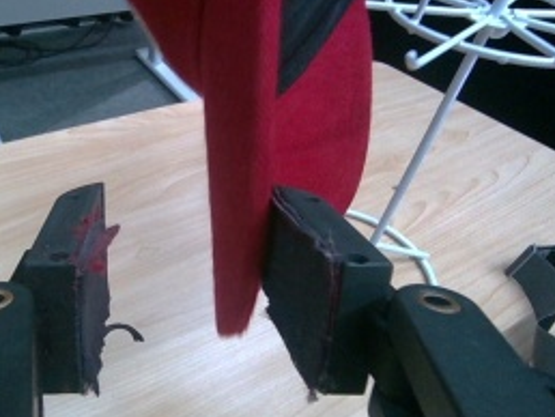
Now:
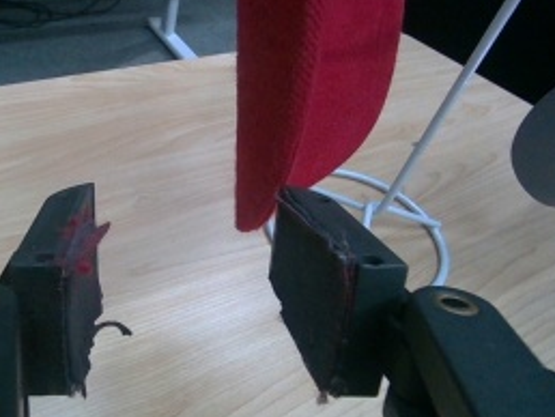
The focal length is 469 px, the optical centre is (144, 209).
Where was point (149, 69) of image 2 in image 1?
[141, 117]
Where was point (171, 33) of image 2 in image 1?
[159, 63]
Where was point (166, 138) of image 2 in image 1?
[162, 186]
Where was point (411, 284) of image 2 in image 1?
hidden
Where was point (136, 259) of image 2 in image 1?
[141, 310]
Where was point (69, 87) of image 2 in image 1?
[67, 140]
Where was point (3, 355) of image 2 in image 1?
on the gripper
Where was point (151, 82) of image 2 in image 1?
[144, 130]
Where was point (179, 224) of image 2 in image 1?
[180, 272]
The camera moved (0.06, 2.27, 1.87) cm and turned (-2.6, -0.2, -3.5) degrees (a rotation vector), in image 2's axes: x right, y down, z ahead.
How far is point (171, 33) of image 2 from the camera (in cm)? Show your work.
Match in image 1: (159, 63)
Lens distortion: small
Corrected for the turn = (159, 63) rotated by (2.6, 0.2, 3.5) degrees = (171, 41)
Shift in y = 41 - 33 = 8 px, too small to triangulate
Depth ≈ 184.2 cm
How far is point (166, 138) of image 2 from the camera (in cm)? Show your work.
Match in image 1: (162, 186)
Lens distortion: small
Corrected for the turn = (162, 186) rotated by (2.6, 0.2, 3.5) degrees = (166, 166)
Shift in y = 166 - 138 = 28 px
Pixels from centre = 166 - 209 = -43 px
Depth = (focal length · move down - pixels from centre · move ahead) / shift = (469 · 2.27 - (-43) · 1.87) / 28 = (1064.63 - (-80.41)) / 28 = 1145.04 / 28 = 40.9 cm
